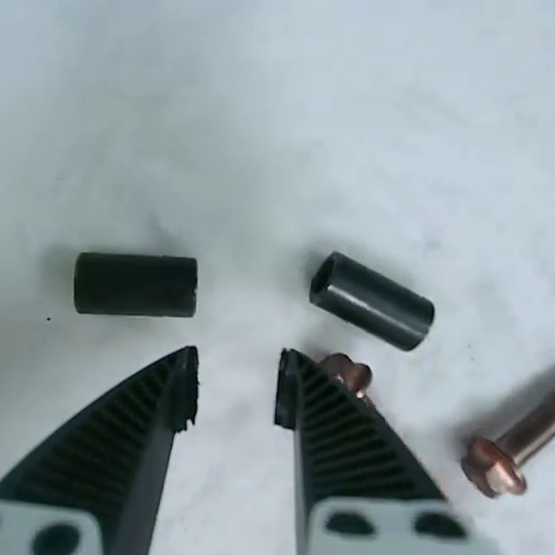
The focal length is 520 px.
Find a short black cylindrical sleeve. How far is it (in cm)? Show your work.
Location: (135, 285)
Endpoints: (73, 282), (197, 288)
Span in pixels = √((197 − 73)² + (288 − 282)²) = 124 px
True span ≈ 3.4 cm
Distance from the camera = focal length × true span / span in pixels = 520 × 3.4 / 124 = 14.3 cm
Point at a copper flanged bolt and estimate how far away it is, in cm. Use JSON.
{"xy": [525, 437], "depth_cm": 15.6}
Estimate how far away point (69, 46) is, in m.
0.155
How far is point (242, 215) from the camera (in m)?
0.159
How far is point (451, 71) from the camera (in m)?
0.169
